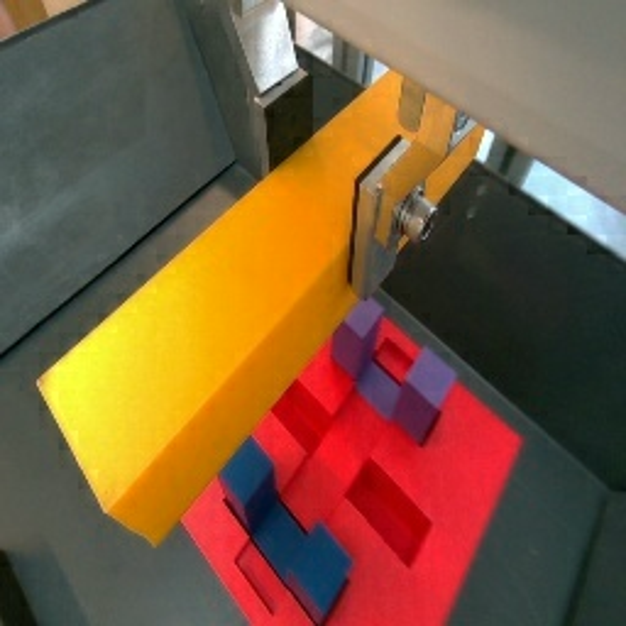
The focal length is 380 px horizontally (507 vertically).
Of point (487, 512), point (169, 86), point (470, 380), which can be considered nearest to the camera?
point (487, 512)

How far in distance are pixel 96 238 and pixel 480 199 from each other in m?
0.428

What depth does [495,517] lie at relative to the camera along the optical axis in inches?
13.95

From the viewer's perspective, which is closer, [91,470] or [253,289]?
[91,470]

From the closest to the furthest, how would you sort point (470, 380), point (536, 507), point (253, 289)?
1. point (253, 289)
2. point (536, 507)
3. point (470, 380)

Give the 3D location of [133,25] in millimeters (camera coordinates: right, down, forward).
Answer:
(-217, -271, 475)

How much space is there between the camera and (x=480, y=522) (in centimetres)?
30.0

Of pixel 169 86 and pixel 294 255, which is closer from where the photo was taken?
pixel 294 255

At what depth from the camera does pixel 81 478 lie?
36.1cm

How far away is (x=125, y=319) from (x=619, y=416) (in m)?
0.402

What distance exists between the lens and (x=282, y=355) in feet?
0.384

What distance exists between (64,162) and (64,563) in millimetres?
324

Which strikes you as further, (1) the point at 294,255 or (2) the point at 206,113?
(2) the point at 206,113

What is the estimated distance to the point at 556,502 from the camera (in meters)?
0.361

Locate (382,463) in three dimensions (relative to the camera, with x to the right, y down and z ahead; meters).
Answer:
(0.064, 0.095, 0.319)

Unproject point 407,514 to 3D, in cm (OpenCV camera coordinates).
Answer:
(8.7, 13.0, 32.5)

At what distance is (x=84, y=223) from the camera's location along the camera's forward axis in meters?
0.454

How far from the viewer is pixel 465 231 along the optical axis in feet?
1.173

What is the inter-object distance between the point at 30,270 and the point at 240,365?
439 millimetres

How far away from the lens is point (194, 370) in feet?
0.323

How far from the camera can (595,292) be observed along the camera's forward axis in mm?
304

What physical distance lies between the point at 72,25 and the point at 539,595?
65.2 cm

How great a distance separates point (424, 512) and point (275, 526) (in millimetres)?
119
